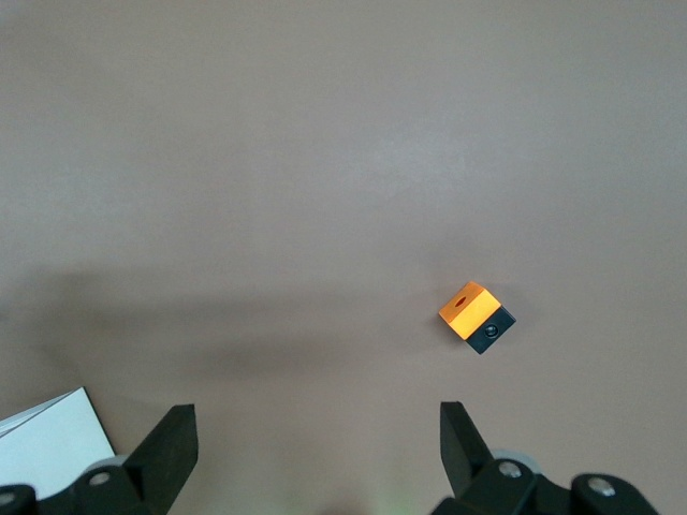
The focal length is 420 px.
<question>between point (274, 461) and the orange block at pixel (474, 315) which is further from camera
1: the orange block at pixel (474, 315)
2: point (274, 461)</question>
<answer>2: point (274, 461)</answer>
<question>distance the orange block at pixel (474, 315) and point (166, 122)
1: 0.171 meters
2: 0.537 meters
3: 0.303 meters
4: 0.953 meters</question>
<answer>2: 0.537 meters</answer>
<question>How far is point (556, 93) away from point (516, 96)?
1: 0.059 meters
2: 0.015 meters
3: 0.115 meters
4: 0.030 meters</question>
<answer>1: 0.059 meters</answer>
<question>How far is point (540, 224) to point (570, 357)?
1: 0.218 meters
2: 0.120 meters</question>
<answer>1: 0.218 meters</answer>
